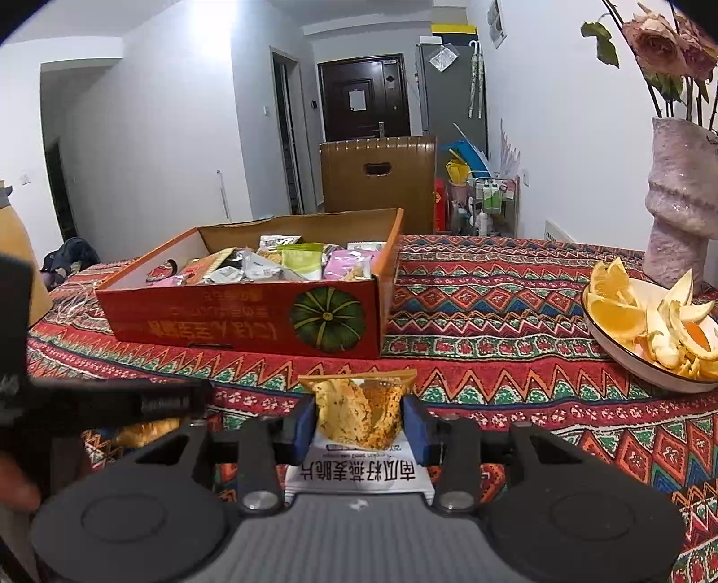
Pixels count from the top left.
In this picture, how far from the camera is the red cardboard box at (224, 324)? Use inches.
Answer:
I'd say 10.8 inches.
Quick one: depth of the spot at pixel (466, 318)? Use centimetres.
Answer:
Around 30.4 centimetres.
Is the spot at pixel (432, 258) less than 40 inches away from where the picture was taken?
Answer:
Yes
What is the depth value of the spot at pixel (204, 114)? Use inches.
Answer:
I'd estimate 86.0 inches.
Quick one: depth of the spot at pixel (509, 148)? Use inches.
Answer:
67.2 inches from the camera.
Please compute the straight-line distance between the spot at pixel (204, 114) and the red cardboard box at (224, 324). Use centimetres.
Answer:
Around 286.9 centimetres.
